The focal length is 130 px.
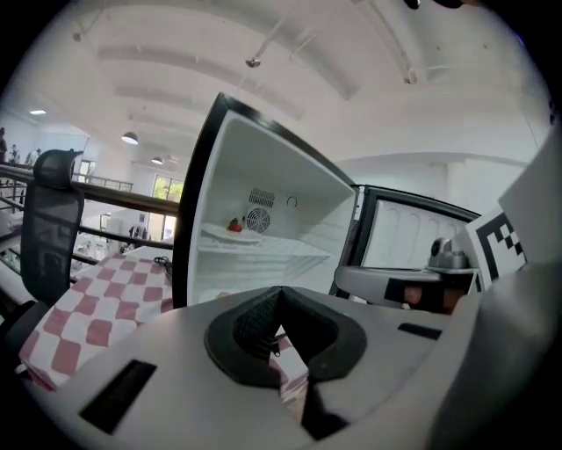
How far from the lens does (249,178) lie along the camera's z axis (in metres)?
0.383

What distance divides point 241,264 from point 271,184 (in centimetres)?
28.6

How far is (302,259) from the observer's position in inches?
18.72

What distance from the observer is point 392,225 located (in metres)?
0.291

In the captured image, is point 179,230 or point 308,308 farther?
point 179,230

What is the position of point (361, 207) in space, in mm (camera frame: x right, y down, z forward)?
(228, -44, 336)

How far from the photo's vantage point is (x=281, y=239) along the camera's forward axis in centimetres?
43.9

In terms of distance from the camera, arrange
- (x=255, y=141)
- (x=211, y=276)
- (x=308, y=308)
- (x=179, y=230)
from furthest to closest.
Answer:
(x=211, y=276) > (x=255, y=141) > (x=179, y=230) > (x=308, y=308)

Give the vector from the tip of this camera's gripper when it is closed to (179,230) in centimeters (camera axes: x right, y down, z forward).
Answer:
(-13.2, -4.5, 3.1)

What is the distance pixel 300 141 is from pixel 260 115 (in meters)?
0.083

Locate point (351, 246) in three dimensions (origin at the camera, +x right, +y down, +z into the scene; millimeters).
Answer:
(201, 64, 343)

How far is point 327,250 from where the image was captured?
40.2cm

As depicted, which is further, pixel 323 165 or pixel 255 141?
pixel 323 165

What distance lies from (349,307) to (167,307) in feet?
1.593

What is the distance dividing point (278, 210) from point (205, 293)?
0.365m

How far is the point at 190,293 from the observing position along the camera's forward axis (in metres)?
0.158

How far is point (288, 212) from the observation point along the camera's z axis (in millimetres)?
487

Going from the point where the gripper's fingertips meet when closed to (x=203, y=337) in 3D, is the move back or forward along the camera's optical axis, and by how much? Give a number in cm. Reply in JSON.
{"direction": "back", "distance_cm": 7.1}

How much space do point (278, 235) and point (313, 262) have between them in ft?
0.509

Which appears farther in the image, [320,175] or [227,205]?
[227,205]

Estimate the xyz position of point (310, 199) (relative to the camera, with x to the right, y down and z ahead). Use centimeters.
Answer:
(11.3, -9.2, 48.3)

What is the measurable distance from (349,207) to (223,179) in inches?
14.60

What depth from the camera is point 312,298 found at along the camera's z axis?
0.083 m

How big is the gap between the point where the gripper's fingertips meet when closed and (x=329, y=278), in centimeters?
32.3

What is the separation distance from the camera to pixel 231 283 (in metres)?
0.411

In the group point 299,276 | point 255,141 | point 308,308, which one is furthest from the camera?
point 299,276

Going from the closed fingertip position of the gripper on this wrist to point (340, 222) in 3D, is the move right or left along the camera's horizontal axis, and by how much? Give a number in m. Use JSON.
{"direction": "right", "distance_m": 0.174}
